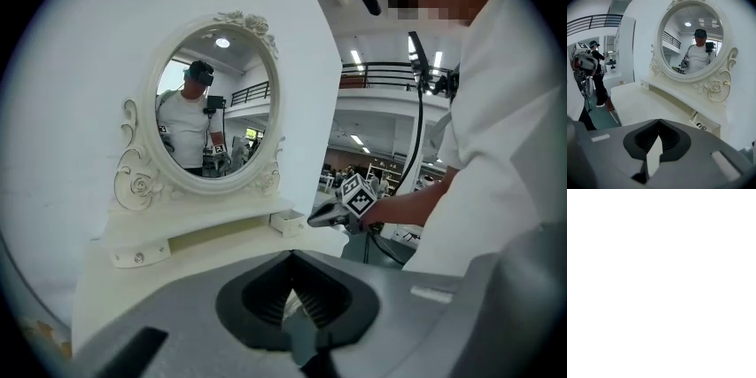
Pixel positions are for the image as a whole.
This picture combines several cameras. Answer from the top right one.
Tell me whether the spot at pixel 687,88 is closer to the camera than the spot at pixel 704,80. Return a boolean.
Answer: false
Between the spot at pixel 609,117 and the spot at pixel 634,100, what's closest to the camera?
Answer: the spot at pixel 634,100
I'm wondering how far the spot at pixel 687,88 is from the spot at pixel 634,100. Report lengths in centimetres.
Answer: 39.4 centimetres
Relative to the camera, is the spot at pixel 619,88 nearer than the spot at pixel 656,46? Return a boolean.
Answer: false
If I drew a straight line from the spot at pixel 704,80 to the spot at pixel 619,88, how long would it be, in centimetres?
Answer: 73.1 centimetres
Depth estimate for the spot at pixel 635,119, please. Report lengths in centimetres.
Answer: 26.9 centimetres
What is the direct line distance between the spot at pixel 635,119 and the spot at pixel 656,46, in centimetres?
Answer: 59.1 centimetres
